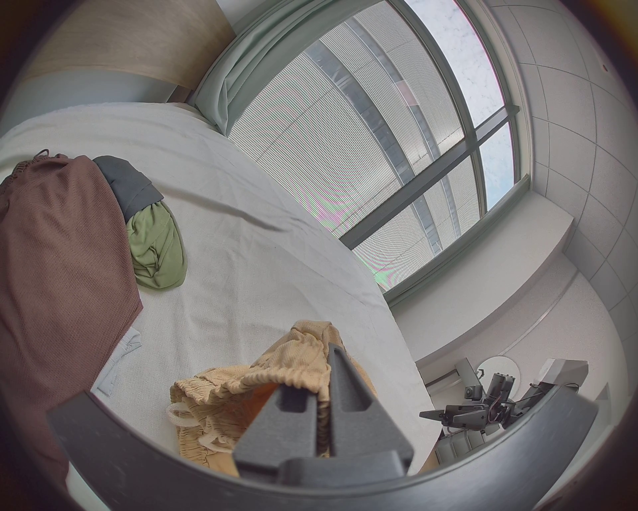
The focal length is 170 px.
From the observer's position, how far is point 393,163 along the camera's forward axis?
1.207 meters

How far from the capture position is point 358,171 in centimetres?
120.6

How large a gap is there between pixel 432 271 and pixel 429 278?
0.086 m

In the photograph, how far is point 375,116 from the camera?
0.954 meters

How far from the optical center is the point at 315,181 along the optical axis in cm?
119.4

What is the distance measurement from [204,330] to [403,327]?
6.931 feet

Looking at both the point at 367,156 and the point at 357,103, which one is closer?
the point at 357,103

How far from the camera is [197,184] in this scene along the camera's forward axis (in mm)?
379

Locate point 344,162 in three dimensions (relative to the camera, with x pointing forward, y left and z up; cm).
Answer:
(114.1, -19.0, 67.1)

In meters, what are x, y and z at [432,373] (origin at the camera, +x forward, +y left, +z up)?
(1.692, -1.470, -1.514)

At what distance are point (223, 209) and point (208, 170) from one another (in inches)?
7.26

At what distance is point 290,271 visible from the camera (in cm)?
50.2

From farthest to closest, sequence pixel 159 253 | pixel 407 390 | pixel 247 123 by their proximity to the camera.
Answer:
pixel 247 123, pixel 407 390, pixel 159 253

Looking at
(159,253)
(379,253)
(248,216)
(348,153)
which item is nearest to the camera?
(159,253)

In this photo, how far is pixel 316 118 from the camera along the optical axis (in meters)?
0.910

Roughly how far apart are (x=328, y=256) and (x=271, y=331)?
0.604 meters

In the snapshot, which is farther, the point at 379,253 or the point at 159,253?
the point at 379,253

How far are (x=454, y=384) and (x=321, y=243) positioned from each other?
2.380 meters

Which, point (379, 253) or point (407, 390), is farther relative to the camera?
point (379, 253)

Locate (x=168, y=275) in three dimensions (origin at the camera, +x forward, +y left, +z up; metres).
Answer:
(0.195, 0.213, -0.028)

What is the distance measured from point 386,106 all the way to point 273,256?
4.221 feet

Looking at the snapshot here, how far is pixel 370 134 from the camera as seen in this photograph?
3.399ft

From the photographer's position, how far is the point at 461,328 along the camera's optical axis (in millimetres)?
1380
